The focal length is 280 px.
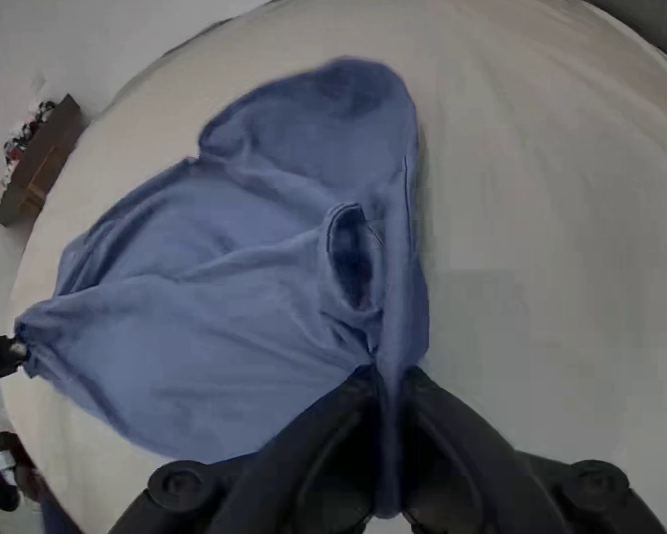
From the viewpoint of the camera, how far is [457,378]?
142 millimetres

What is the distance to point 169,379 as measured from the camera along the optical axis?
0.204 m

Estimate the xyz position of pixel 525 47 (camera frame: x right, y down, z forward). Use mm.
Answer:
(234, -288, 232)

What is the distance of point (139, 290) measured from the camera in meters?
0.244

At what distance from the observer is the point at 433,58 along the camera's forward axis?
10.41 inches

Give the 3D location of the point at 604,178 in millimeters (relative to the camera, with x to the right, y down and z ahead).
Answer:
(209, -69, 144)

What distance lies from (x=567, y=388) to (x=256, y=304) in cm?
20.7

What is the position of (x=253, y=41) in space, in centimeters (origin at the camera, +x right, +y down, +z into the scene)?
(-21.1, -50.7, 50.8)

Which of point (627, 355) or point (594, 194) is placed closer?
point (627, 355)

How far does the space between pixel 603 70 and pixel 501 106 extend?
200 millimetres

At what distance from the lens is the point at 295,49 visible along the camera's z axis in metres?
0.390

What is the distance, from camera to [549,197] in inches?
6.23

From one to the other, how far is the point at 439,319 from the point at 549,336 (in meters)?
0.069

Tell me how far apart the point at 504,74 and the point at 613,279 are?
0.794 ft

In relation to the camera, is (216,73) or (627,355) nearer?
(627,355)

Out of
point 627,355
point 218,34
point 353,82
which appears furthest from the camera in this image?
point 218,34

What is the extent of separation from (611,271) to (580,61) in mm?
304

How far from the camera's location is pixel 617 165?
14.2 centimetres

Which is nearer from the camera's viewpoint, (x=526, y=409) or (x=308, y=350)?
(x=526, y=409)

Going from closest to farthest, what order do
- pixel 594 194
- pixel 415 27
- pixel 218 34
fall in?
pixel 594 194 < pixel 415 27 < pixel 218 34

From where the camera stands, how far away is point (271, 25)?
54.0 centimetres

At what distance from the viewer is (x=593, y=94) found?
0.568 ft

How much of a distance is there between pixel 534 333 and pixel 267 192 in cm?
22.4
